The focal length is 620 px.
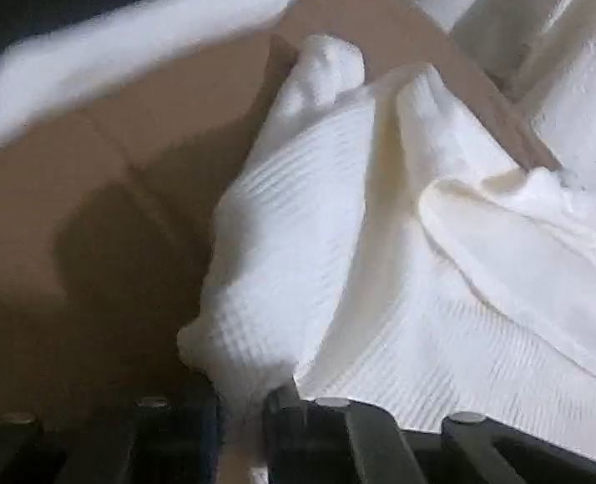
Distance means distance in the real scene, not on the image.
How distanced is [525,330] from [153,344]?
16.5 cm

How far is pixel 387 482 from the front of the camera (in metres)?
0.08

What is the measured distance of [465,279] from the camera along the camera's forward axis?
257 millimetres

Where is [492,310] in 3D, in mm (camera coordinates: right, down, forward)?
(86, 29, 261)

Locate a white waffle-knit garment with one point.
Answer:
(436, 255)

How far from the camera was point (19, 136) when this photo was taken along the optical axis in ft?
0.71

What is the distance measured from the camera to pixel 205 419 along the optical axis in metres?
0.11

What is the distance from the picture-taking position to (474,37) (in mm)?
753

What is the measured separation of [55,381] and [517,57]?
72.0 centimetres

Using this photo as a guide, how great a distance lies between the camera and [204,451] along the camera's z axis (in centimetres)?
10.6

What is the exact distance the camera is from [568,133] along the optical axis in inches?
27.93

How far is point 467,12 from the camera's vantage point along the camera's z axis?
2.474 feet

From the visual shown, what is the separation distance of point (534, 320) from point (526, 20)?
1.916 feet

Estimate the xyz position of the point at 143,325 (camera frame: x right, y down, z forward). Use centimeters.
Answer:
(-5.2, 2.8, 20.4)
